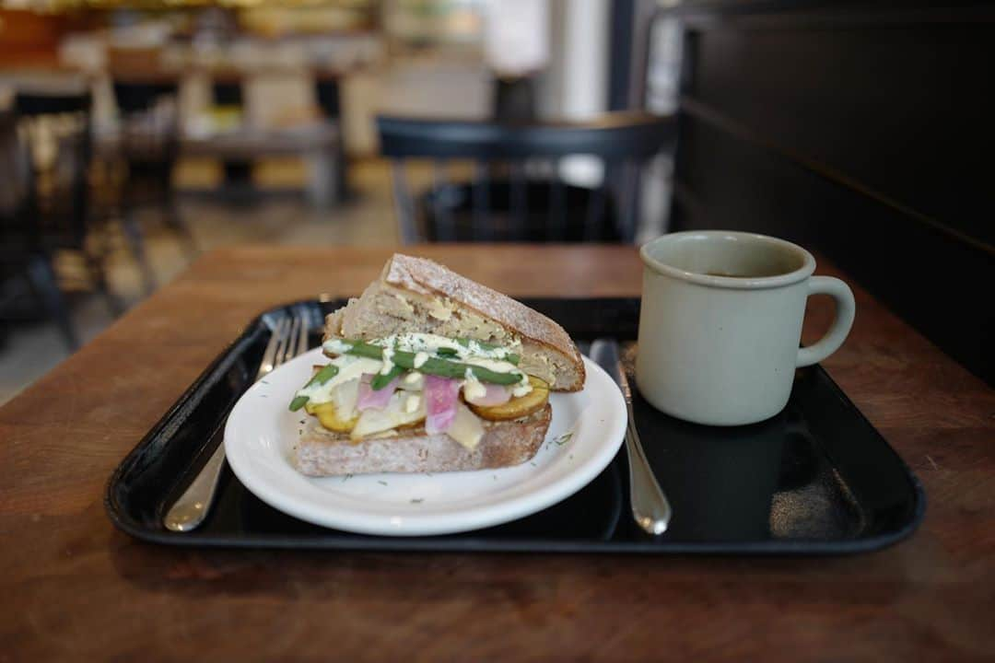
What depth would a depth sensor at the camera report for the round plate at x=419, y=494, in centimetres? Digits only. 47
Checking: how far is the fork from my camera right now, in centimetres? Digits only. 48
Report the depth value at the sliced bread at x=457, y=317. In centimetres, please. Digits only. 53
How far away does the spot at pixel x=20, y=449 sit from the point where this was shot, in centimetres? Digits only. 51
